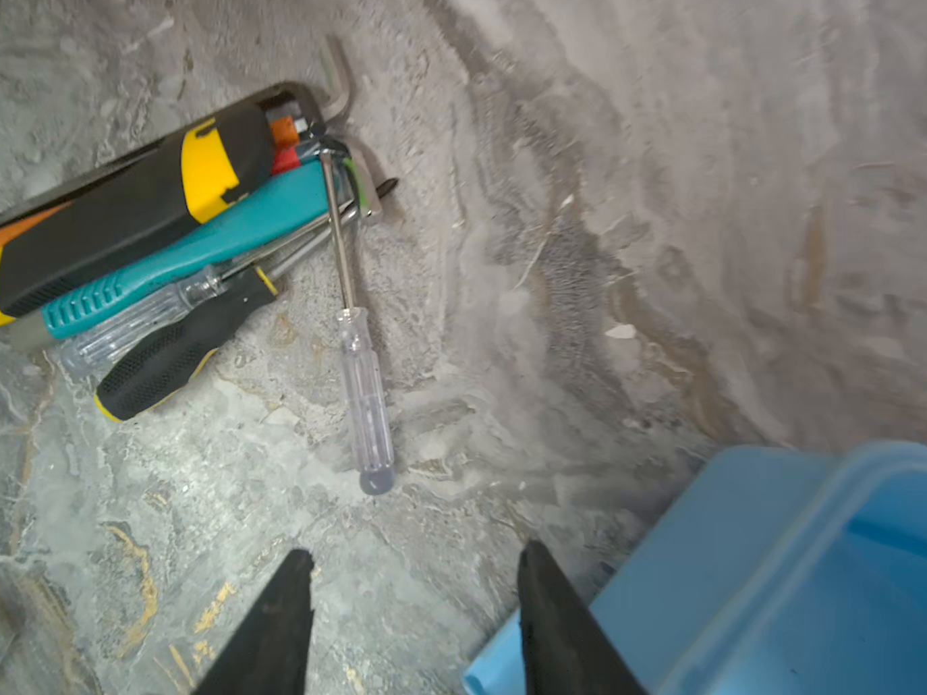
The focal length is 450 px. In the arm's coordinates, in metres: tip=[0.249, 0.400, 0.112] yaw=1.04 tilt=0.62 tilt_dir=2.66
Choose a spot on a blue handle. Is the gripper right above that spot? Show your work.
Blue handle: at (286, 202)
Spot straight below the gripper: (409, 475)
Offset right in the image ≈ -0.056 m
Offset up in the image ≈ 0.115 m
Image right, in the arm's axes = (cos(yaw), sin(yaw)) = (cos(1.04), sin(1.04)) = (0.506, 0.862)
Image up, in the arm's axes = (-sin(yaw), cos(yaw)) = (-0.862, 0.506)
Move = offset right × image right + offset up × image up = -0.056 × (0.506, 0.862) + 0.115 × (-0.862, 0.506) = (-0.127, 0.010) m
Target = tip + move = (0.249, 0.400) + (-0.127, 0.010) = (0.122, 0.410) m
Length of the move = √((-0.127)² + 0.010²) = 0.127 m
Lined up (within 0.02 m)? 0.127 ≥ 0.02, so no
